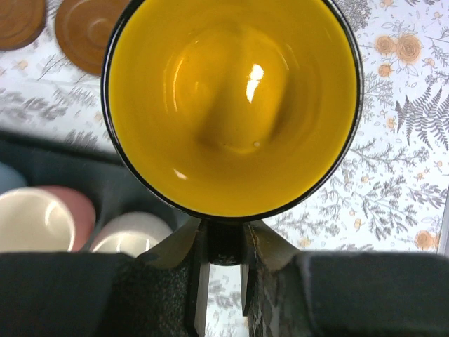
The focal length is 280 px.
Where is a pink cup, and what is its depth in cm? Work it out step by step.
Location: (81, 208)
Endpoints: (60, 186), (88, 238)
Size in the image = √((88 − 60)² + (238 − 186)²) = 59 px
True size ≈ 6.5 cm
Distance = focal length × true size ÷ size in the image = 280 × 6.5 ÷ 59 = 30.8 cm
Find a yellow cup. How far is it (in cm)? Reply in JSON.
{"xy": [231, 100], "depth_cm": 13.2}
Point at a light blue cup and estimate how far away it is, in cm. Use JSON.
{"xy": [11, 179], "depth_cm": 29.2}
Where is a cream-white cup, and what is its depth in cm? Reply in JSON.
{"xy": [36, 221], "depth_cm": 31.0}
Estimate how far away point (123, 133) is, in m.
0.097
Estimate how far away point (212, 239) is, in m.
0.120
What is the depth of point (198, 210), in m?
0.103
